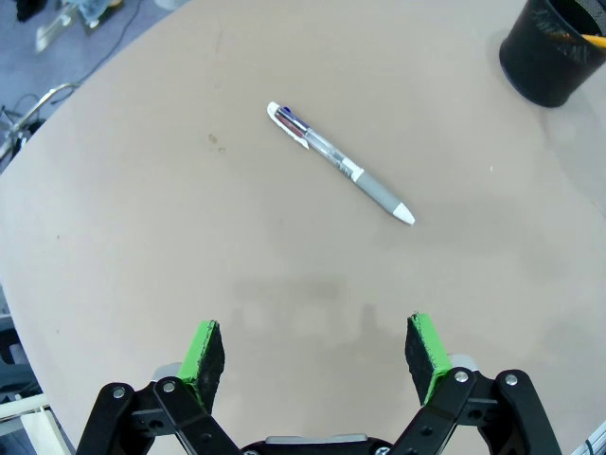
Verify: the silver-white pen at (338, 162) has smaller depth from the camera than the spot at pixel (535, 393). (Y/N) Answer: N.
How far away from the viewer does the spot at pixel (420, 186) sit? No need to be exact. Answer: 24 centimeters.
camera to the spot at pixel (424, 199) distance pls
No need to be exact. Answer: 24 centimeters.
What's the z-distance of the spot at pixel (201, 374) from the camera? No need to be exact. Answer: 11 centimeters.
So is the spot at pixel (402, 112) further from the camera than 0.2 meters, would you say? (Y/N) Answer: Y.
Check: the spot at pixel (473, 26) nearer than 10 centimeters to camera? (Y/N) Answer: N.
